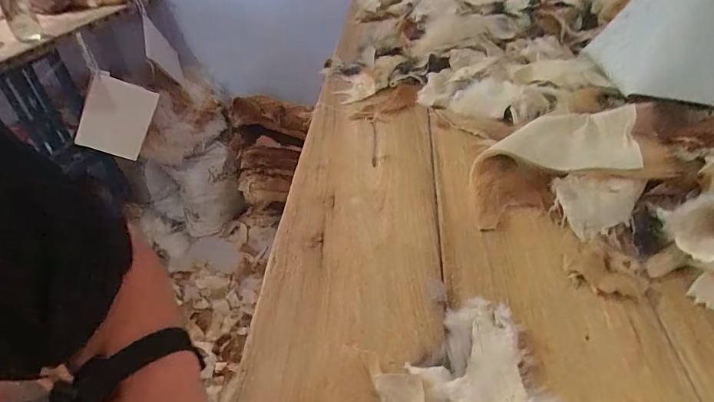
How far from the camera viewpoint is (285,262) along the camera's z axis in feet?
1.728

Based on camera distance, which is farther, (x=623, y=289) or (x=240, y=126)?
(x=240, y=126)

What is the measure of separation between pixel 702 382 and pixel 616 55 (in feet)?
1.722

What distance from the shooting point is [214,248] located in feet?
5.749

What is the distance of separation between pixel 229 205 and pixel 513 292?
1.470 metres

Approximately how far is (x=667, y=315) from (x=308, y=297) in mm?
377

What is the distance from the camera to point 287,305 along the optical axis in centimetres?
48.4

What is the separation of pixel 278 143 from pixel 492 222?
1.211 meters

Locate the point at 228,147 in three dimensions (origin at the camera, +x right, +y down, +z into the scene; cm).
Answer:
(-50.3, -20.9, 168.8)

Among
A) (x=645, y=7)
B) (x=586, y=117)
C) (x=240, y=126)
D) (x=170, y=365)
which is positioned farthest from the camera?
(x=240, y=126)

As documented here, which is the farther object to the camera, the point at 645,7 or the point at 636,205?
the point at 645,7

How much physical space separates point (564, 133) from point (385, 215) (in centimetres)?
28.1

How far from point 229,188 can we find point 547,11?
1292 mm

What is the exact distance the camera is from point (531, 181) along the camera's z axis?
57.6cm

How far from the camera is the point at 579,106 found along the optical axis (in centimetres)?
69.2

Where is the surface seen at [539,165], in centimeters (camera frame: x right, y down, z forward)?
(24.6, -4.8, 58.3)

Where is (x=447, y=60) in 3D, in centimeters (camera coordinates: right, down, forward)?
(17.1, -26.6, 82.0)

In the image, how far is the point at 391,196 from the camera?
0.618 m

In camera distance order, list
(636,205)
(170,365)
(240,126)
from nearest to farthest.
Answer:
(170,365)
(636,205)
(240,126)

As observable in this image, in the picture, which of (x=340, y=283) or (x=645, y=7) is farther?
(x=645, y=7)

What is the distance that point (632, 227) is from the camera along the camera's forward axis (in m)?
0.526

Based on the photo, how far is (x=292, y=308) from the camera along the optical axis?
18.92 inches

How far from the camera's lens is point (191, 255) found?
174.6 centimetres
